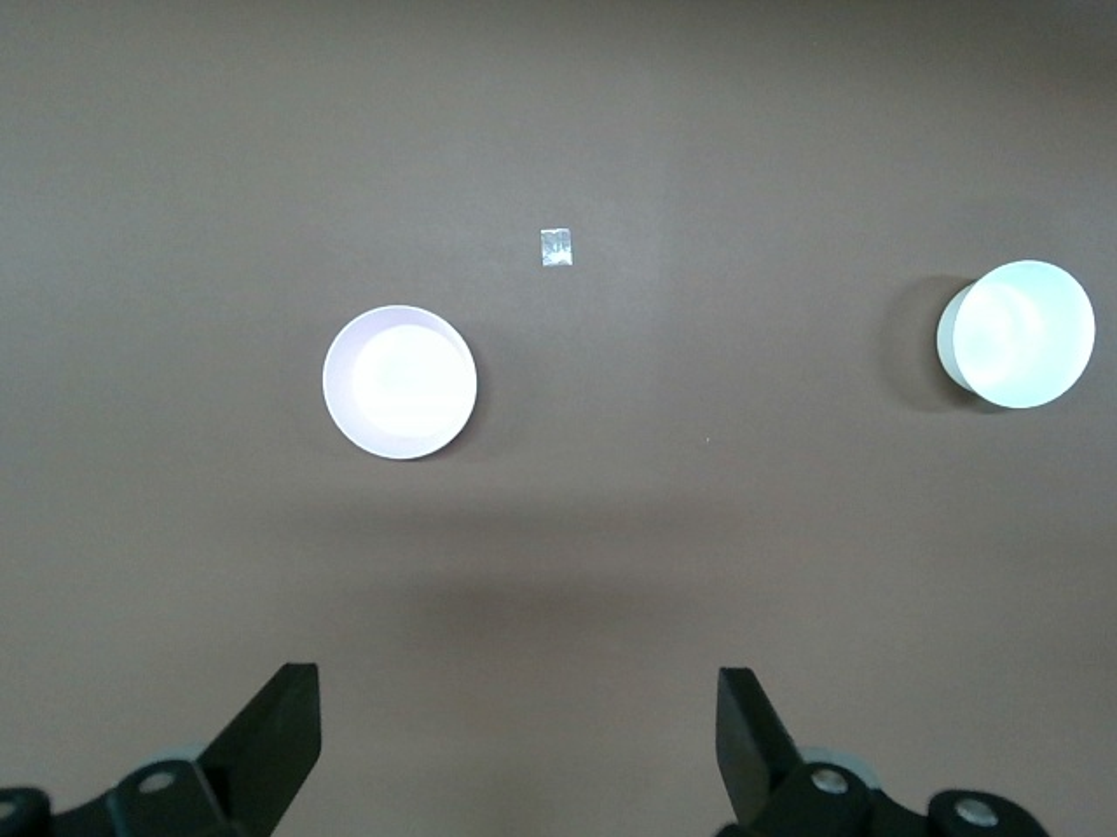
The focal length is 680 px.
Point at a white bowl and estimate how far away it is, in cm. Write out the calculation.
Position in the image: (397, 374)
Endpoints: (399, 306), (399, 459)
Apparent size = 459 - 306 = 153 px
Actual size ≈ 12.5 cm
Depth = focal length × actual size / apparent size = 680 × 12.5 / 153 = 55.6 cm
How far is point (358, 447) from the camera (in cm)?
57.9
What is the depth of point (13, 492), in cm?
57.0
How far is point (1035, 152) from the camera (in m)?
0.575
